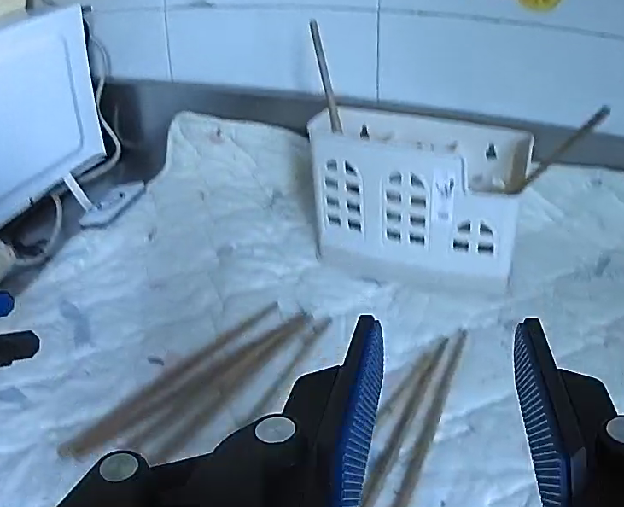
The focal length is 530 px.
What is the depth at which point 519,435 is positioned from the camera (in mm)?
338

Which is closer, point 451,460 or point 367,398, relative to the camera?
point 367,398

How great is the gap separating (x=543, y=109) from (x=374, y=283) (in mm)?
262

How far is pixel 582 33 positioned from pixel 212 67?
48.1cm

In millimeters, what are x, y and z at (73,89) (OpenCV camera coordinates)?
(-359, -221, 686)

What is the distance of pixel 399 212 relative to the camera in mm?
455

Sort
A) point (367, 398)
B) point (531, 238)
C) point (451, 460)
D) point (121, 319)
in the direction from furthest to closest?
point (531, 238)
point (121, 319)
point (451, 460)
point (367, 398)

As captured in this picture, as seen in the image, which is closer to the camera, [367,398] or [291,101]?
[367,398]

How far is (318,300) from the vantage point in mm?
484

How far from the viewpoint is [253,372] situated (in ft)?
1.374

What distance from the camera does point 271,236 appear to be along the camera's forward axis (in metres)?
0.579

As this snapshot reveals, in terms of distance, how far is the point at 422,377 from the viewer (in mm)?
395

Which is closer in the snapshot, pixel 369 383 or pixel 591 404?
pixel 591 404

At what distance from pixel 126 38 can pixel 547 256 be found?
2.228 feet

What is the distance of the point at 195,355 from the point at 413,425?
0.628ft

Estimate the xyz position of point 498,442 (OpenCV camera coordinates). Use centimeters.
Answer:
(12.3, 13.6, 33.6)

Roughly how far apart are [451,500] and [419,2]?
1.573 ft

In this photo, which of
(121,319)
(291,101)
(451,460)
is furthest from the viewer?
(291,101)

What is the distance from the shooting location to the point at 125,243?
1.927 feet

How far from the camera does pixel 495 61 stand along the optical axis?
50.7 cm

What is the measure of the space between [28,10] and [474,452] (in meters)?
0.862

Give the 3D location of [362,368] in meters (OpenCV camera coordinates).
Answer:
(0.009, 0.023, 0.102)

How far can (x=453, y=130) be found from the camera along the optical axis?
1.492ft
